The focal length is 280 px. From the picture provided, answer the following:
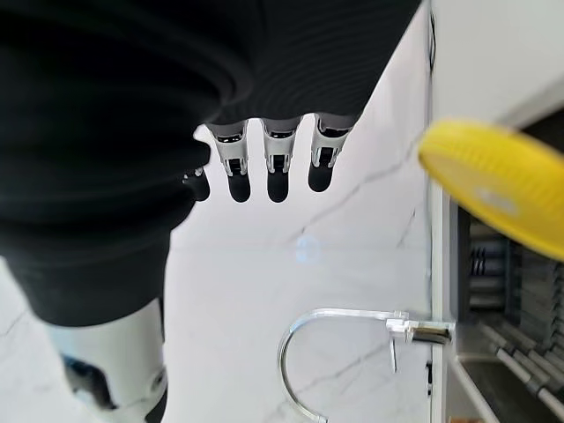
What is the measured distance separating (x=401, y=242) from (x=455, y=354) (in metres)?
0.229

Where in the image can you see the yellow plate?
(498, 186)

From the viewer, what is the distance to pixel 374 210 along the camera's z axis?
0.620 m

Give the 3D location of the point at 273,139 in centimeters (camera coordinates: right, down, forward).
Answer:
(0.3, -4.7, 15.4)

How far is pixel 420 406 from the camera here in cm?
63.3

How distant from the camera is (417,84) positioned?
0.567m

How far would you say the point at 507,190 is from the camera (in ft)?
0.731

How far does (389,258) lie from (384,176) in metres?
0.181

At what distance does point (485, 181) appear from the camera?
0.237 meters

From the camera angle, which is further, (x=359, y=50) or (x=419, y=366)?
(x=419, y=366)

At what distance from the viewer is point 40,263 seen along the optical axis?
5.4 cm

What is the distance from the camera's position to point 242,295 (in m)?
0.724

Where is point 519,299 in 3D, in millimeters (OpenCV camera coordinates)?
(375, 110, 416)

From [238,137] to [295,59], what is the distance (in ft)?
0.258

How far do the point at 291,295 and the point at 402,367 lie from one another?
29.4cm

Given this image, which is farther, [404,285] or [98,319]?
[404,285]

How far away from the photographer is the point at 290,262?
685mm

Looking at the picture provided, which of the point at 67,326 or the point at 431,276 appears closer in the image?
the point at 67,326
